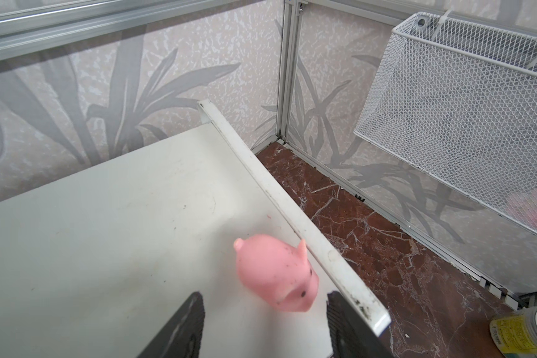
Measured from the camera, the pink pig at x=272, y=273 is ten centimetres away.
